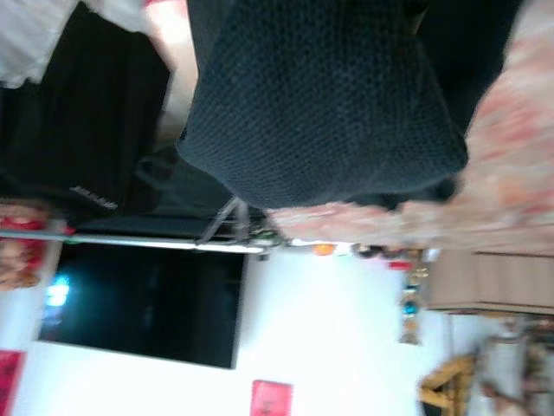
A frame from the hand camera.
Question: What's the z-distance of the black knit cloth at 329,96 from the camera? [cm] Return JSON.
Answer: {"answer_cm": 7.8}

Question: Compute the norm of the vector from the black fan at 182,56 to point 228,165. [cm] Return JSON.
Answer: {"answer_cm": null}

